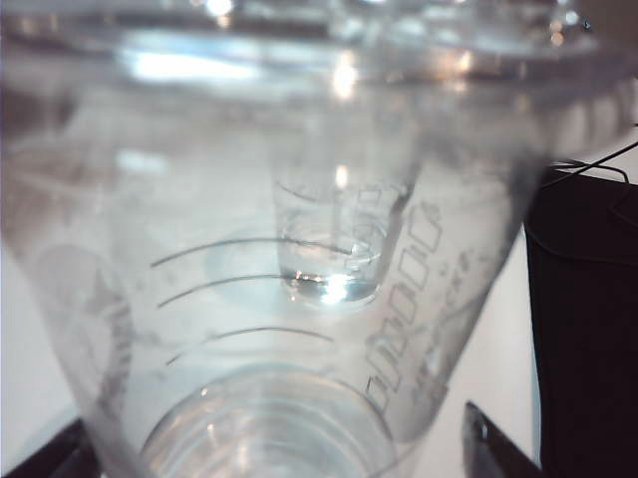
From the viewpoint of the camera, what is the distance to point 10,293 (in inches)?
9.29

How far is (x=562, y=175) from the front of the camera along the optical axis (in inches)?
17.45

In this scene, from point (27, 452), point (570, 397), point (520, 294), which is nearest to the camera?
point (27, 452)

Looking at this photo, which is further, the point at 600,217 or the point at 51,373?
the point at 600,217

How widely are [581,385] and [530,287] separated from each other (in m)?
0.078

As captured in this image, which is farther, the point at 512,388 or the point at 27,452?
the point at 512,388

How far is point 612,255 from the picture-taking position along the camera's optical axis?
308mm

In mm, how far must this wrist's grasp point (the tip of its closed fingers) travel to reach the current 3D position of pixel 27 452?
123

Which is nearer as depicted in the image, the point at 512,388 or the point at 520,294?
the point at 512,388

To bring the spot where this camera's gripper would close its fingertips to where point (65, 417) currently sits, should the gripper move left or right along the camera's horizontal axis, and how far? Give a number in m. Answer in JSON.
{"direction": "left", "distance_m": 0.091}

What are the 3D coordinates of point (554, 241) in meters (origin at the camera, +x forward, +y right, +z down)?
(0.320, 0.160, 0.001)

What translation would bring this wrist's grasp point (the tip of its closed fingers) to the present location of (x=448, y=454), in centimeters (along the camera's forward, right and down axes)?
(8.0, 5.6, 4.4)

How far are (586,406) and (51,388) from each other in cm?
22.2

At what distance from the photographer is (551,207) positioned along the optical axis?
0.372 meters

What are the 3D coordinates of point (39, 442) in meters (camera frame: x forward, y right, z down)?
(0.164, -0.104, 0.074)

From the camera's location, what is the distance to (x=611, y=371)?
210mm

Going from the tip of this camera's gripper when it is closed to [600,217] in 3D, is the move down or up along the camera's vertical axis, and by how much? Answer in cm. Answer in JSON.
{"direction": "up", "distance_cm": 5.6}

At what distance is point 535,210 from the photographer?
366mm

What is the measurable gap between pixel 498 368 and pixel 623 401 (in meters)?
0.051

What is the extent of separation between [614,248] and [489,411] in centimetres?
19.3

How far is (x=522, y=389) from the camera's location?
201mm

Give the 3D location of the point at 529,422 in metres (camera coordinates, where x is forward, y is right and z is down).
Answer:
(0.184, 0.082, 0.074)

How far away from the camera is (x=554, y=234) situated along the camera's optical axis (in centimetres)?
33.0

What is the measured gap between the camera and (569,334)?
23.1cm

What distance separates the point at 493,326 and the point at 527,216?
146 millimetres

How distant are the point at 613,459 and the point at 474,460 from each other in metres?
0.127

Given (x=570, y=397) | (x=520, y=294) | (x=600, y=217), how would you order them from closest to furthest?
(x=570, y=397) < (x=520, y=294) < (x=600, y=217)
